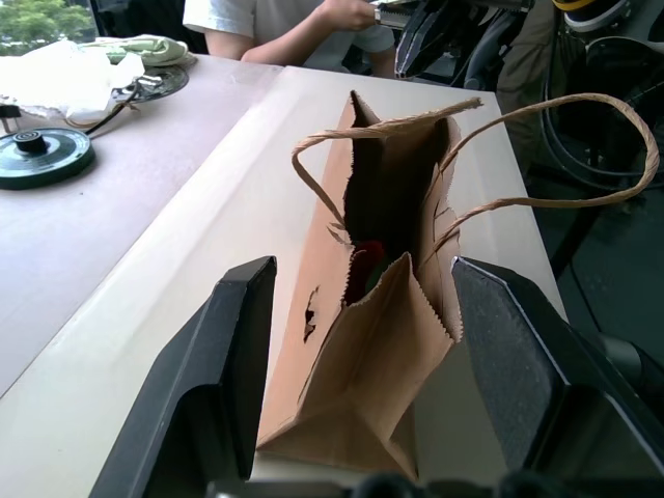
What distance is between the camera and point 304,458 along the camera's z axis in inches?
8.59

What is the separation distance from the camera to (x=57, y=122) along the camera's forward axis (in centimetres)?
47.7

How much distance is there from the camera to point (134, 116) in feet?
1.690

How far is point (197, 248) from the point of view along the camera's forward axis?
1.165ft

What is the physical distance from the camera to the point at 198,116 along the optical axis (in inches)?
20.90

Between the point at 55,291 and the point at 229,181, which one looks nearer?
the point at 55,291

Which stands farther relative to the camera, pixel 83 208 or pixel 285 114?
pixel 285 114

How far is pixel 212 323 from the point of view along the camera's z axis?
0.069 m

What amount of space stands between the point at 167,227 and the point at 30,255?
10.8cm

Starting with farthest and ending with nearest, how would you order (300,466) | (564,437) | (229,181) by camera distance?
(229,181)
(300,466)
(564,437)

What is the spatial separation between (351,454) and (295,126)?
1.395 feet

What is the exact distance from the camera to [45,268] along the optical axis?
322 millimetres

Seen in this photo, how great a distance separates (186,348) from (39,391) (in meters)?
0.249

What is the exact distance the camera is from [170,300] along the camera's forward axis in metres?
0.308

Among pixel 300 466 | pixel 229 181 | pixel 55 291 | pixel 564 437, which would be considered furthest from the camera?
pixel 229 181

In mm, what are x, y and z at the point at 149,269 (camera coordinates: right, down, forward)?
(-147, 14, 329)

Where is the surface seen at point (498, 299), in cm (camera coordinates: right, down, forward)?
(3.2, 0.9, 7.8)

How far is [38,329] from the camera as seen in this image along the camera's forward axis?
279 mm

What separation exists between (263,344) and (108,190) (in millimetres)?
391

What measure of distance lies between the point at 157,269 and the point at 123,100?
0.309 meters

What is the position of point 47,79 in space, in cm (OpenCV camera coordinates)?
(-36.5, -22.2, 51.7)

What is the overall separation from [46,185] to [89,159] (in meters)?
0.053
